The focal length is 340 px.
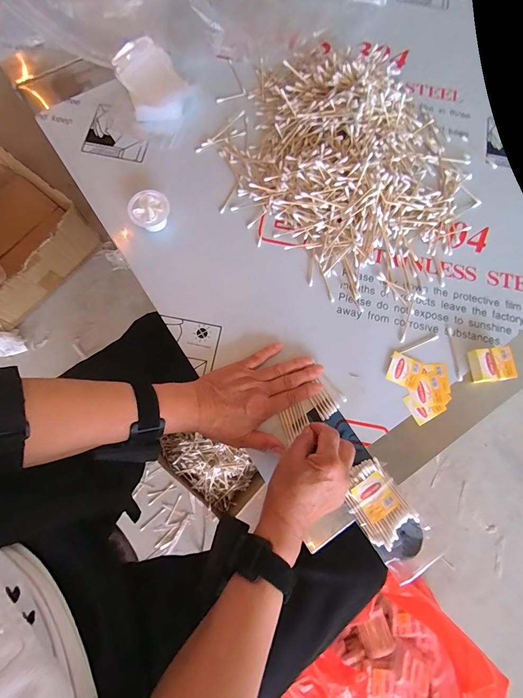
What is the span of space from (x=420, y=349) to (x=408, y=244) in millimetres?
152

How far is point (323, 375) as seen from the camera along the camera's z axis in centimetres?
43.3

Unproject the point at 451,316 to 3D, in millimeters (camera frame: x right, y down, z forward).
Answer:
(259, -44, 459)

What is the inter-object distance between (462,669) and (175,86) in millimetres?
912

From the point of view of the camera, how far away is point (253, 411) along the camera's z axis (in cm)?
39.0

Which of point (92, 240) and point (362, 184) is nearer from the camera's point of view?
point (362, 184)

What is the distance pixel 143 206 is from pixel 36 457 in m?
0.326

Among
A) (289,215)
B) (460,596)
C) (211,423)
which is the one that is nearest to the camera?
(211,423)

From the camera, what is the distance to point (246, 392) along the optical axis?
0.399 metres

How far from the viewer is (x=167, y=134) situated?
1.652ft

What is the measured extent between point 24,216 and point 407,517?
3.962ft

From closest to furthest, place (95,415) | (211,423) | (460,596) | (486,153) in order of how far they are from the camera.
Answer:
(95,415) → (211,423) → (486,153) → (460,596)

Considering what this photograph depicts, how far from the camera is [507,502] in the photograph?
0.831m

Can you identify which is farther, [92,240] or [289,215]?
[92,240]

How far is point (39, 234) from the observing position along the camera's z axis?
936 millimetres

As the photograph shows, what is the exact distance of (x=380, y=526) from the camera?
380 mm

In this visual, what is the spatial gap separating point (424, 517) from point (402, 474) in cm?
51.3

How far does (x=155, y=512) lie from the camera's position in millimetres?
788

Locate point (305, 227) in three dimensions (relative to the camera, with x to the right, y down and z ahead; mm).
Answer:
(60, -168, 465)

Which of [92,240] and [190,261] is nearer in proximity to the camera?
[190,261]

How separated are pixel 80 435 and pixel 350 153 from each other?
0.477 m

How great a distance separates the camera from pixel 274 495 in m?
0.335

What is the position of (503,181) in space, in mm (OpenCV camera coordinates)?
(367, -255, 511)
